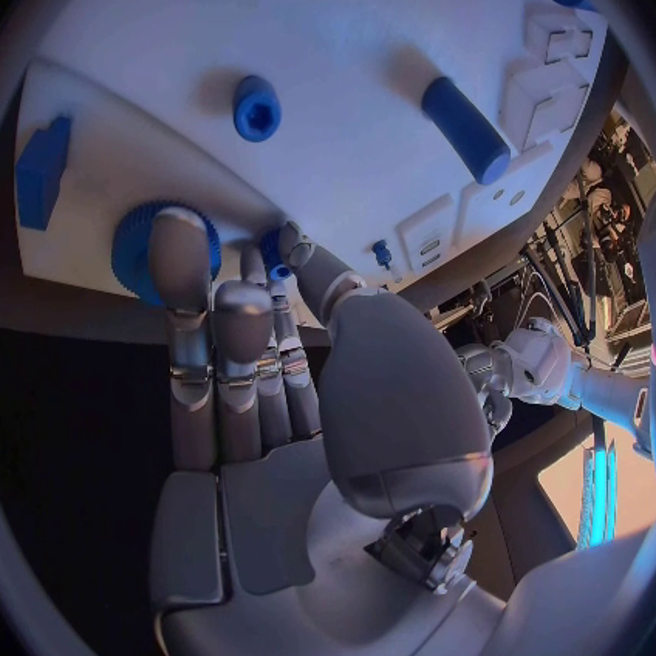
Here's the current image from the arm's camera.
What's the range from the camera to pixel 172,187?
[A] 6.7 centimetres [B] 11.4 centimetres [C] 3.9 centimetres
A
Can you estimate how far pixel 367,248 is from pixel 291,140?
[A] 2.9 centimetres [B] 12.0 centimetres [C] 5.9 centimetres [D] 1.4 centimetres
B
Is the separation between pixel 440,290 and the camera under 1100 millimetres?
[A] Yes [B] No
A
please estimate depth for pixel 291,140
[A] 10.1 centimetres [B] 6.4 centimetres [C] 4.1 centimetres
B
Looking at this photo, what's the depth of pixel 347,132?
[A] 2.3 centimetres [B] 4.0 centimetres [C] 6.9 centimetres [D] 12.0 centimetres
C
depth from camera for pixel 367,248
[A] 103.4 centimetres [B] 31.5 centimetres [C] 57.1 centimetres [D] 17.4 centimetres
D
